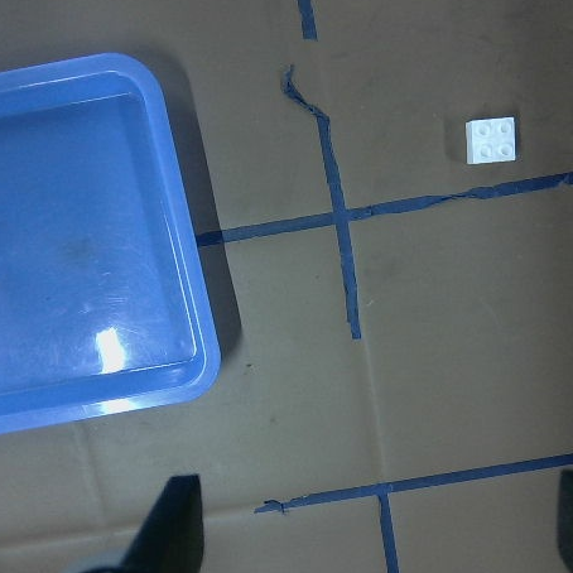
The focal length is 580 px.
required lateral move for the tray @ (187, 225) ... left
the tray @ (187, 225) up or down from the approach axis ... up
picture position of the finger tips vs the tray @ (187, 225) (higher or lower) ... lower
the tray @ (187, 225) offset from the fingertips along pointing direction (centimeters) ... 28.0
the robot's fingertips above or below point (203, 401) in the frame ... below
